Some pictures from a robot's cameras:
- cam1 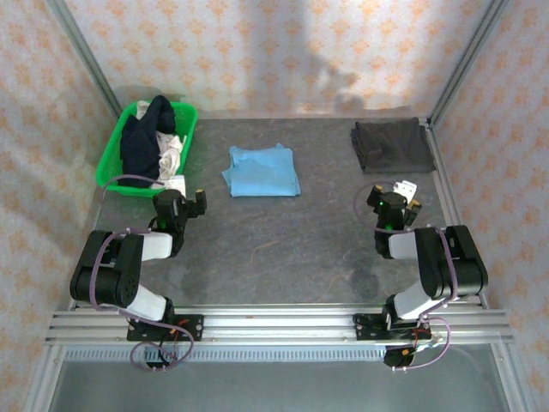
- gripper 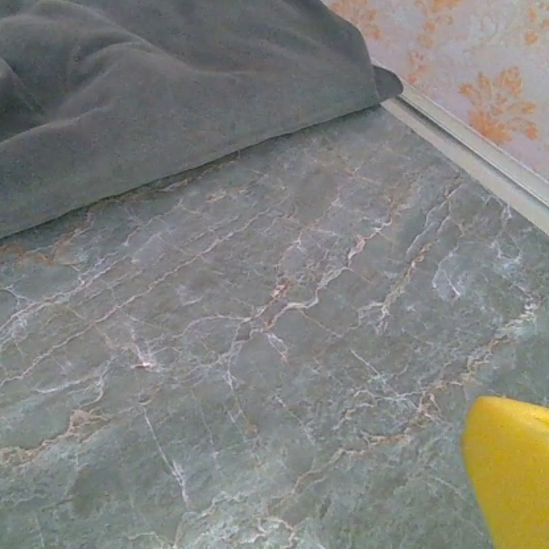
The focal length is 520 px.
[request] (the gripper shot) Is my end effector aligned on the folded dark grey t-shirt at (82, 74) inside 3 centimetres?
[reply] no
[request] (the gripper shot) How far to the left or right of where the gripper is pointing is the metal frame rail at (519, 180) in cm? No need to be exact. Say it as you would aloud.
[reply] fifteen centimetres to the right
